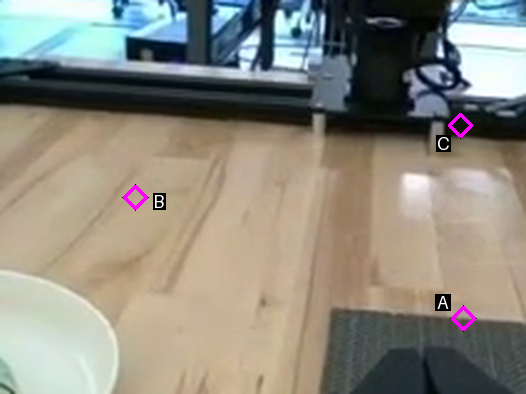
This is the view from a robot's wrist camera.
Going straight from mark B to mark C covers thirty-two centimetres.
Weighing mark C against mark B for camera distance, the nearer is mark B.
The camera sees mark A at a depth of forty-three centimetres.
